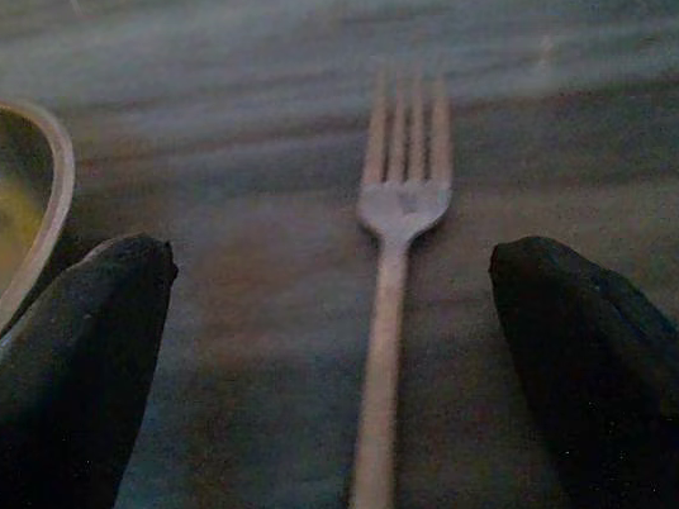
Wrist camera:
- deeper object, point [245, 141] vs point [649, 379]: point [245, 141]
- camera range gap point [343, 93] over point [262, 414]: 66 millimetres
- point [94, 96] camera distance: 193 millimetres
